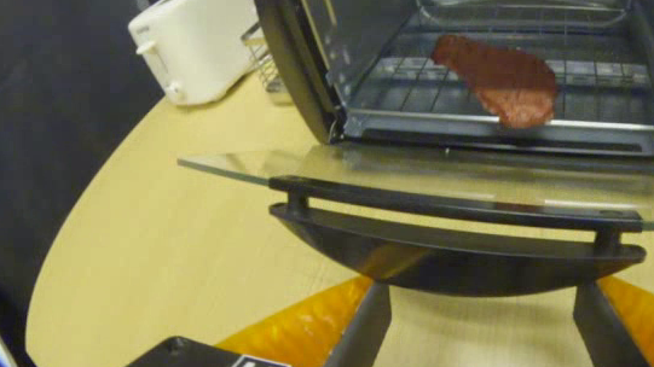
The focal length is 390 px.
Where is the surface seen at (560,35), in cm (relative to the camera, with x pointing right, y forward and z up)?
(21.5, 29.7, 16.4)

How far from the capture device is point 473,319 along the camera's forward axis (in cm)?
21.4

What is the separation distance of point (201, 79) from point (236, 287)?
0.324 meters

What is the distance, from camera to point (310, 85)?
28.5 centimetres

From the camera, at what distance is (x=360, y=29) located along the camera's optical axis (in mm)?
310

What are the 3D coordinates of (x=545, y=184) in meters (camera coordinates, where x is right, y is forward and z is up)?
(0.157, 0.251, -0.004)

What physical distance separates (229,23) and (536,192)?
1.494ft

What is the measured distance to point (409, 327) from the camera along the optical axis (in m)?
0.227

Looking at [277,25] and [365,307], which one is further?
[277,25]

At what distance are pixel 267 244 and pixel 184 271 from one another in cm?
9.4

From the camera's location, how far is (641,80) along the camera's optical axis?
0.219m

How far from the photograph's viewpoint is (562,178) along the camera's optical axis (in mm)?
243

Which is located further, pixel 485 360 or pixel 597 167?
pixel 597 167

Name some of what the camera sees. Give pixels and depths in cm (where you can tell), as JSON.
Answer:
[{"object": "toaster oven", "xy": [538, 50]}, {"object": "food", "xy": [496, 80], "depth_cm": 24.6}, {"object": "tabletop", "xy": [162, 255]}]

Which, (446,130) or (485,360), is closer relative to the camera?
(485,360)

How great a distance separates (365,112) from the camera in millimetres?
316

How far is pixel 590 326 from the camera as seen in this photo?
10.7 centimetres

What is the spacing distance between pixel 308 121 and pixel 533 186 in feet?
0.615
